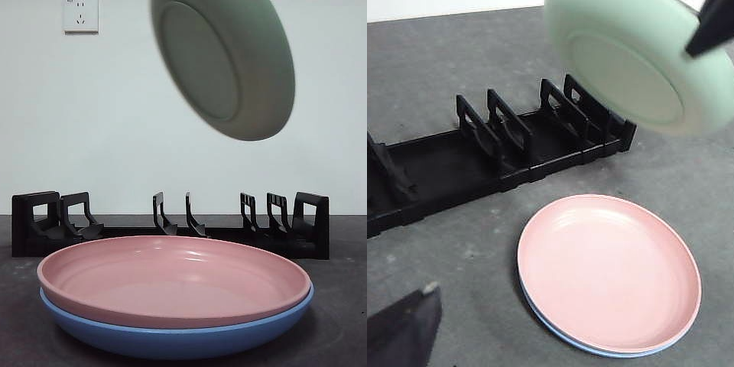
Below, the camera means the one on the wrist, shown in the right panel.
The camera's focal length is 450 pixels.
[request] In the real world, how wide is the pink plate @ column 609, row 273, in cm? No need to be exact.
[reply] Around 20 centimetres, I'd say.
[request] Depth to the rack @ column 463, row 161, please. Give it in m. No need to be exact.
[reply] Maybe 0.58 metres.
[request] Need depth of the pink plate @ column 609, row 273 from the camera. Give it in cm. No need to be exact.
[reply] I'd say 50 centimetres.
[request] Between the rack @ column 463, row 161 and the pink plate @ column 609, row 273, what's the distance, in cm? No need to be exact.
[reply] About 24 centimetres apart.
